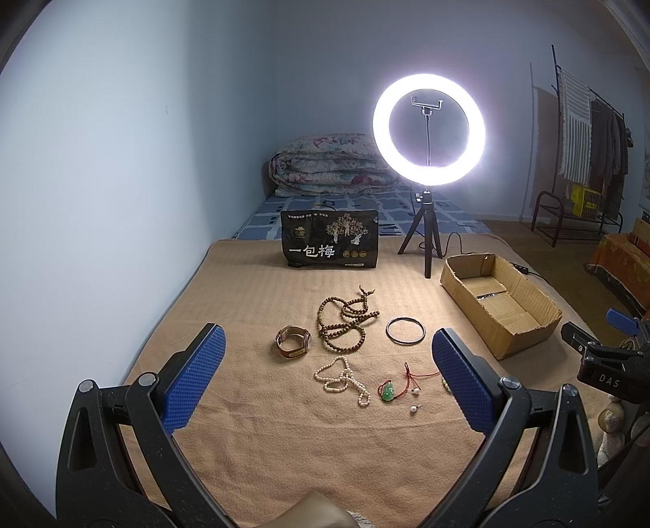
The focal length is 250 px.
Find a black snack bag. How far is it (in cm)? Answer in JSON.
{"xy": [315, 237], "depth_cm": 60.0}
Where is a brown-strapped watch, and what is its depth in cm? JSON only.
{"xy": [289, 330], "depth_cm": 41.3}
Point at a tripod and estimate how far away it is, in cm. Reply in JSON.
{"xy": [427, 211], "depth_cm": 55.8}
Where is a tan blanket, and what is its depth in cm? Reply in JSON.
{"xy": [265, 437], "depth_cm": 25.1}
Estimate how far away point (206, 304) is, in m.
0.488
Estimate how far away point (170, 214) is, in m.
0.505
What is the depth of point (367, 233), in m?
0.582
